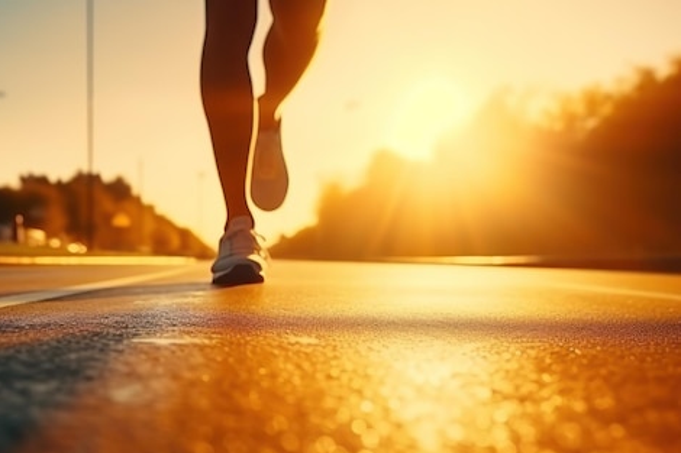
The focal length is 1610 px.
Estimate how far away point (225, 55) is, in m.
4.62
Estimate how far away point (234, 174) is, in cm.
470.9
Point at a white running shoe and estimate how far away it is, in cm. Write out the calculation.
Position in the image: (268, 170)
Opposite edges: (267, 210), (270, 128)
Size in the image = √((270 - 267)² + (210 - 128)²) = 82 px
True size ≈ 25.0 cm
Depth = focal length · true size / size in the image = 1610 · 25.0 / 82 = 490.9 cm
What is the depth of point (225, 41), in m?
4.61
